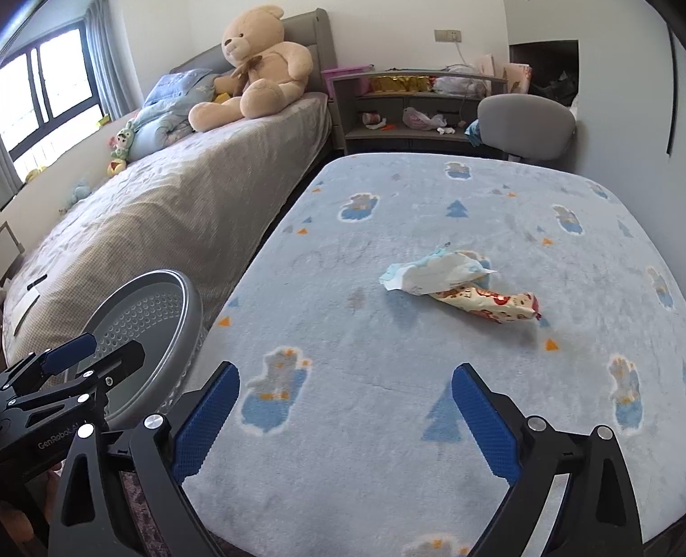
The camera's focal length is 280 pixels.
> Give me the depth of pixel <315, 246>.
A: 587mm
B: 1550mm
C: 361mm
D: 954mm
C
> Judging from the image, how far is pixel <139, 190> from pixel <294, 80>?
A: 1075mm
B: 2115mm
A
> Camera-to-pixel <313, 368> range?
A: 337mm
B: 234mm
B
